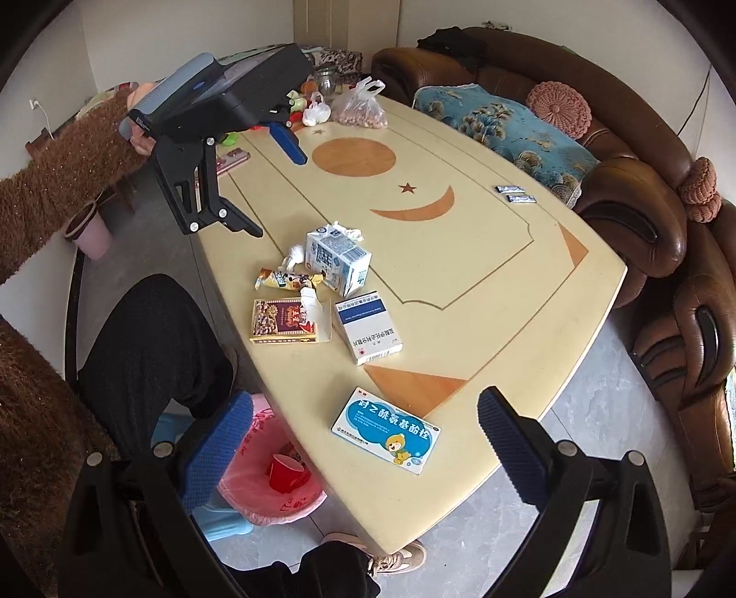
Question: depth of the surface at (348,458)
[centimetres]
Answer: roughly 29.5cm

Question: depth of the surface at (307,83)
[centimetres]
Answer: roughly 74.3cm

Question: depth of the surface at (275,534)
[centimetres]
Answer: roughly 57.1cm

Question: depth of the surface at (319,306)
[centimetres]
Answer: roughly 36.9cm

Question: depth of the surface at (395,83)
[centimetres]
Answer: roughly 124.0cm

